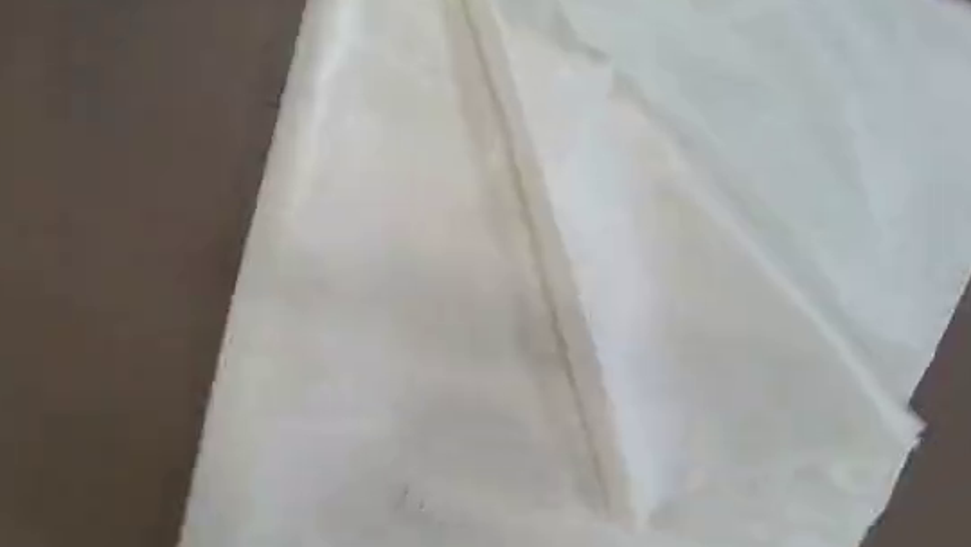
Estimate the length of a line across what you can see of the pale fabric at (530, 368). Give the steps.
Physical size ≈ 45.6 cm
Opposite edges: (234, 295), (901, 460)
Apparent size = √((901 − 234)² + (460 − 295)²) = 687 px
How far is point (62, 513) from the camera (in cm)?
47.1
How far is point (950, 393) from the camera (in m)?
0.46
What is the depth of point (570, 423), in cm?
45.9
